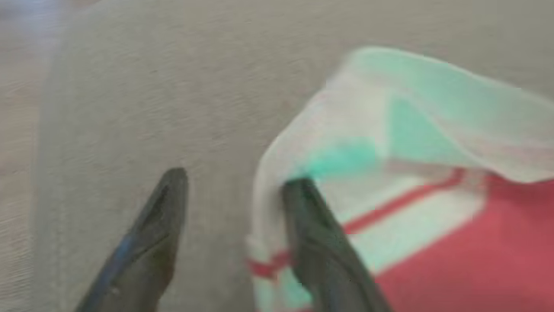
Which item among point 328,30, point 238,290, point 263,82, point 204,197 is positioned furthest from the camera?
point 328,30

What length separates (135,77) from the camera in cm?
23.3

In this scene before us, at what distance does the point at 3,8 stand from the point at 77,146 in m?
1.028

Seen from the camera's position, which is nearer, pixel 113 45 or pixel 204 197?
pixel 204 197

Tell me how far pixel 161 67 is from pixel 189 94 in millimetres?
36

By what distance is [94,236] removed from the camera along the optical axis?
6.56 inches

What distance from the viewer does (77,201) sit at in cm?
18.0

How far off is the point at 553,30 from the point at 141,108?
10.78 inches

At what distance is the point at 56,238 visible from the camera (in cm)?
16.9

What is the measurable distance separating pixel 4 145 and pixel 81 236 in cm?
61.2

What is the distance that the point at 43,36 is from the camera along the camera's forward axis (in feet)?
2.776

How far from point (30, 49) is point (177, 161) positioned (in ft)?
2.810

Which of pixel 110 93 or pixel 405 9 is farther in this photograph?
pixel 405 9

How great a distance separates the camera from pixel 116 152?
0.195 metres

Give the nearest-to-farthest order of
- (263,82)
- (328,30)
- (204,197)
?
(204,197) → (263,82) → (328,30)

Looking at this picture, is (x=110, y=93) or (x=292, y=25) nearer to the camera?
(x=110, y=93)

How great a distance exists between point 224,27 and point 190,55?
0.119 ft

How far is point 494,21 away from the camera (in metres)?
0.268

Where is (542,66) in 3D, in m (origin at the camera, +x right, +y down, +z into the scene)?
(0.154, -0.052, 0.234)

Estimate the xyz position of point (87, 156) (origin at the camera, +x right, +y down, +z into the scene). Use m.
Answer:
(-0.105, 0.001, 0.197)

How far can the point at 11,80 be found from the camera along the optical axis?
73.7 centimetres

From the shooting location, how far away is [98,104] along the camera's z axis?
0.730 feet

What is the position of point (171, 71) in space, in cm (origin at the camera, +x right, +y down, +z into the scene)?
(-6.8, -5.4, 23.3)
